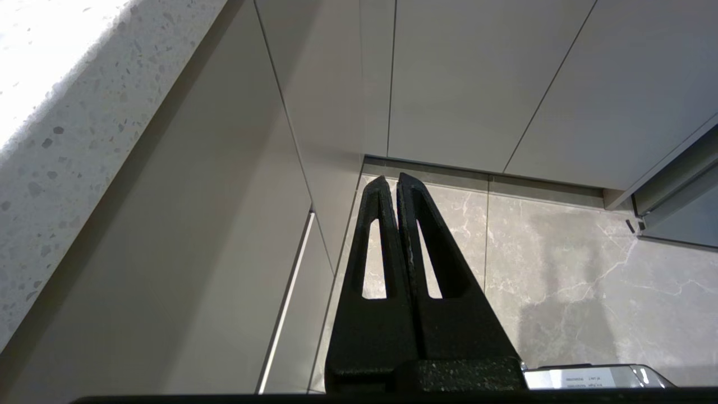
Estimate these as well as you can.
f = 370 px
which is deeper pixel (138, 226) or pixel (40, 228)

Pixel (138, 226)

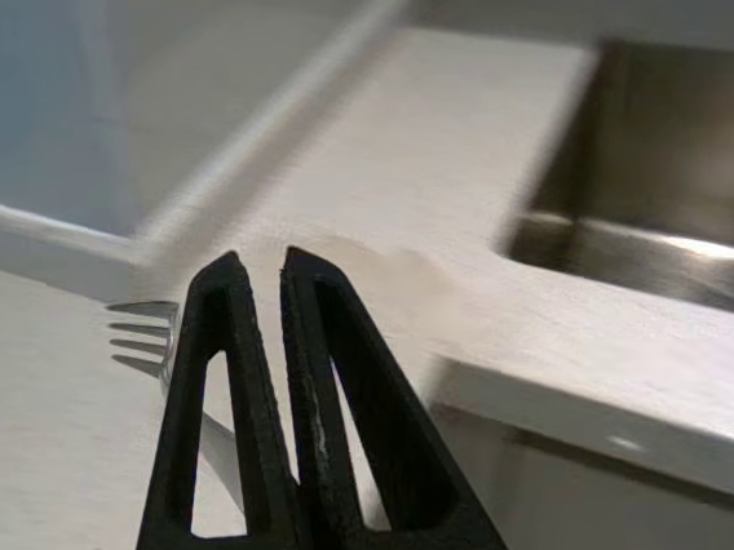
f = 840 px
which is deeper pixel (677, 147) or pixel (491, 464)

Pixel (677, 147)

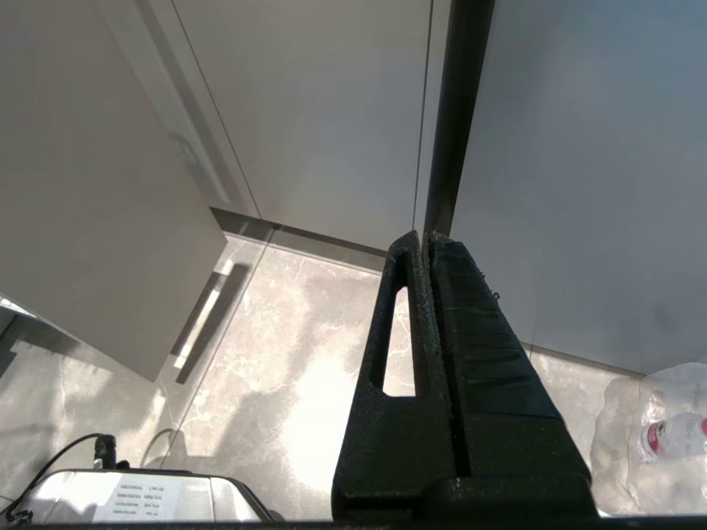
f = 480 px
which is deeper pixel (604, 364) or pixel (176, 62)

Pixel (604, 364)

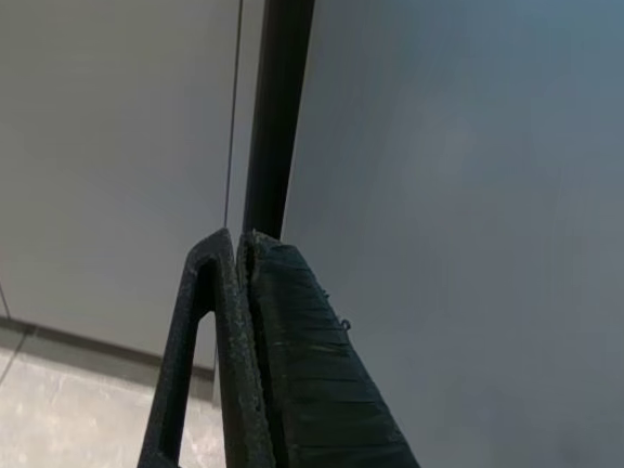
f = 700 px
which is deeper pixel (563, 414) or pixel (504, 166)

Pixel (563, 414)

